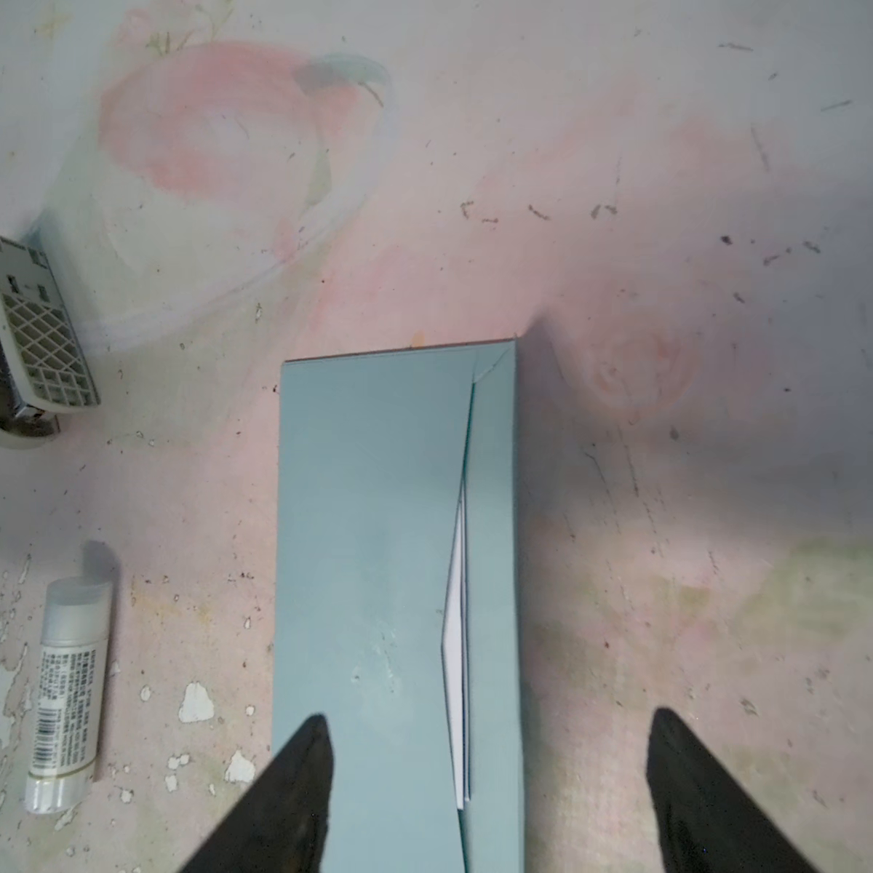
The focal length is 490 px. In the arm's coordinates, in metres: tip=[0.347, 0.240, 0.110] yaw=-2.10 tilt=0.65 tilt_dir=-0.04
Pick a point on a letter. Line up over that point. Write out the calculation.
Letter: at (457, 605)
Going straight down, the gripper lands at: (562, 628)
Offset right in the picture ≈ -0.041 m
Offset up in the picture ≈ 0.005 m
Picture right, in the arm's axes = (cos(yaw), sin(yaw)) = (cos(-2.10), sin(-2.10)) = (-0.505, -0.863)
Picture up, in the arm's axes = (-sin(yaw), cos(yaw)) = (0.863, -0.505)
Move = offset right · picture right + offset up · picture up = -0.041 · (-0.505, -0.863) + 0.005 · (0.863, -0.505) = (0.025, 0.033) m
New position = tip + move = (0.347, 0.240) + (0.025, 0.033) = (0.372, 0.273) m
Distance to move = √(0.025² + 0.033²) = 0.041 m
Already lined up (within 0.02 m)? 0.041 ≥ 0.02, so no
